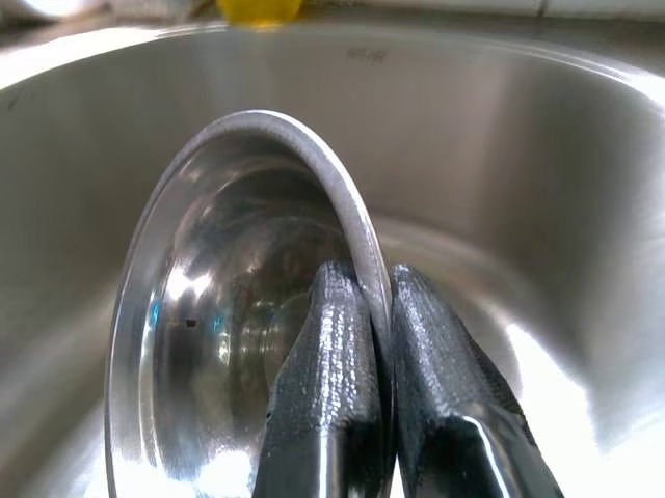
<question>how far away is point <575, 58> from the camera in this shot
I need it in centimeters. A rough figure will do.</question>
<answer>approximately 26 centimeters</answer>
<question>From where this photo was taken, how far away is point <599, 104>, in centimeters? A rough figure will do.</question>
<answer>approximately 24 centimeters</answer>
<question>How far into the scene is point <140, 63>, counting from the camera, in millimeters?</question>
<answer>approximately 329 millimeters</answer>
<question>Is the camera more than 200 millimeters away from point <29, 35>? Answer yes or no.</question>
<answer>yes</answer>
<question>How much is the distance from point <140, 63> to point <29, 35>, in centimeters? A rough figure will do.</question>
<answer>approximately 10 centimeters</answer>
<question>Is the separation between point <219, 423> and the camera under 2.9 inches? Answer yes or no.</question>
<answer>no</answer>
